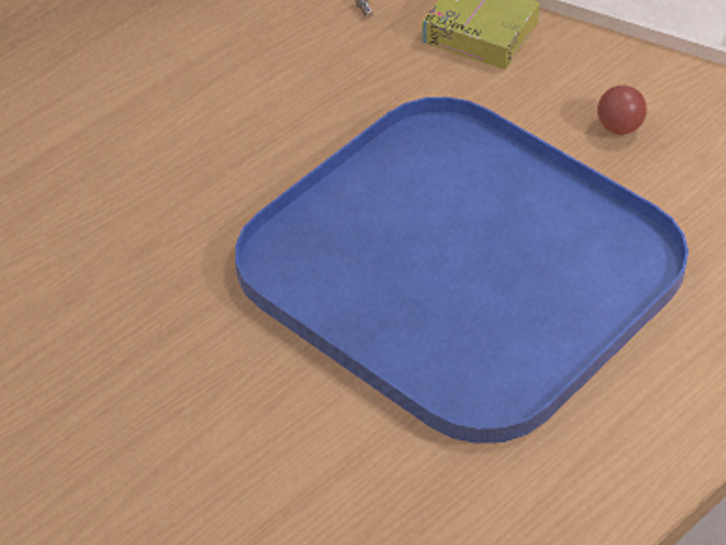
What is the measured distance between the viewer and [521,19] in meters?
1.495

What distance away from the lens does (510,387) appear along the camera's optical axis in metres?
1.238

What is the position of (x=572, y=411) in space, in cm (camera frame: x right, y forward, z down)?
(15.8, 122.6, 10.5)

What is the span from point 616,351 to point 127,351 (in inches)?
14.96

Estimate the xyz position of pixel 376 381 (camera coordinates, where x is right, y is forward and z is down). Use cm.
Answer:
(1.0, 123.4, 8.3)

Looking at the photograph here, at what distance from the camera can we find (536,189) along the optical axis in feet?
4.531

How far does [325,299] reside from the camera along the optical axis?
4.265 ft

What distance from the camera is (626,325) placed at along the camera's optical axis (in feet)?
4.195

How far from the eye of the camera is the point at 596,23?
5.017 ft

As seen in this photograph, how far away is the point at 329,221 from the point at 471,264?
12.6 cm

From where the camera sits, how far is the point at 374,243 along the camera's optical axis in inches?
52.78

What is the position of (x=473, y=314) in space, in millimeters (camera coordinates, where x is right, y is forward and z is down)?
(87, 1288, 33)

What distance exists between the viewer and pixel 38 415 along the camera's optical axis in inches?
48.36

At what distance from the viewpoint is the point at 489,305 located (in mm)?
1294
